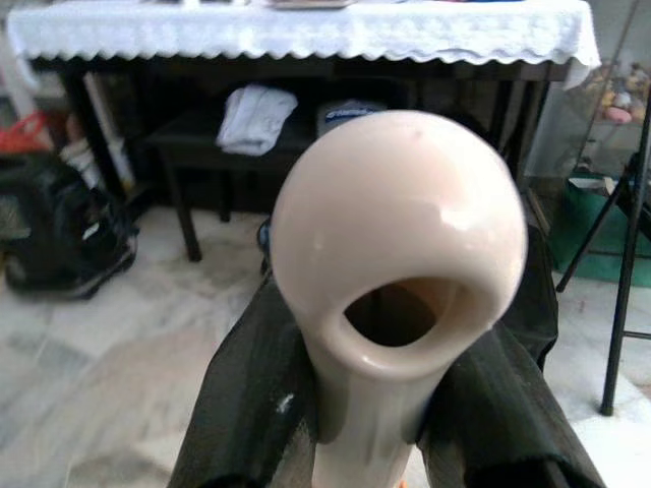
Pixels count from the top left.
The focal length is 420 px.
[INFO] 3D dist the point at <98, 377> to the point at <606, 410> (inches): 45.1
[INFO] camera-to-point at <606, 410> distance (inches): 34.8
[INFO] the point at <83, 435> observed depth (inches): 34.5
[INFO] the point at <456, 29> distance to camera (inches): 36.4
